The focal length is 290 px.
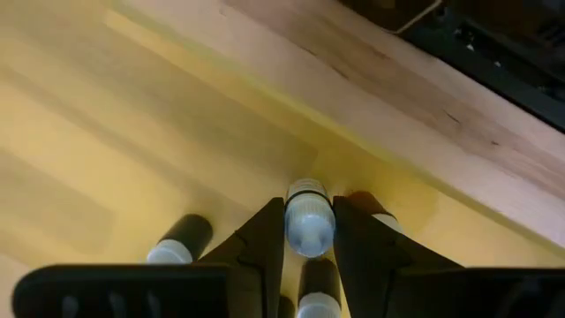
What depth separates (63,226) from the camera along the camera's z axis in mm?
159

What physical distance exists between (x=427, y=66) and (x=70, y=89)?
0.159m

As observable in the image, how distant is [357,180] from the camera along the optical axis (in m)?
0.127

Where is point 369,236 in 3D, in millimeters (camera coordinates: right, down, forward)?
(22, 19, 74)

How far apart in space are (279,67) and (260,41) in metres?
0.012

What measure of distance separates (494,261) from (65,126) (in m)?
0.215

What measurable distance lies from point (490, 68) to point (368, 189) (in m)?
0.066

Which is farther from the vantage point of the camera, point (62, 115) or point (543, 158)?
point (62, 115)

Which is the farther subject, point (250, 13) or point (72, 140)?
point (72, 140)

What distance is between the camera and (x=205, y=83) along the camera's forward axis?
0.405ft

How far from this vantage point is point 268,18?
112 millimetres

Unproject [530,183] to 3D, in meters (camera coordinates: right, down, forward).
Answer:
(0.102, 0.009, 0.118)

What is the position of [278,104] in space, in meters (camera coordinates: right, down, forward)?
(-0.003, -0.024, 0.122)

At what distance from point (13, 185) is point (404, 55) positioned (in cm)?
20.8

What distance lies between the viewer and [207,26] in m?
0.116

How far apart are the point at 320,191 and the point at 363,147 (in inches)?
1.19

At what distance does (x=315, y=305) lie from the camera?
0.362 feet

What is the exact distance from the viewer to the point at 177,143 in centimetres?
13.4

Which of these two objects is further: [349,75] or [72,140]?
[72,140]

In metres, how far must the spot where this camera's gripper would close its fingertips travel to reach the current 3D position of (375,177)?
0.036

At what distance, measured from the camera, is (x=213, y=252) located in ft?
0.218

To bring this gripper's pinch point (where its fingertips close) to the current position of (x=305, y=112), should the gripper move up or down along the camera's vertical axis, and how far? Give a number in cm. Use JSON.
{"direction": "up", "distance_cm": 4.0}

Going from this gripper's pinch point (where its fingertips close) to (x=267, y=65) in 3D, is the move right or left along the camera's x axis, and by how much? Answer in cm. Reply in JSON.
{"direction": "left", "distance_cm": 1.7}

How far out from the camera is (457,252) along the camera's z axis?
131 mm

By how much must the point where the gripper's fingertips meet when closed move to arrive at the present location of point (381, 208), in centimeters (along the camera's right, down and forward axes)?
(3.0, 0.0, 0.8)
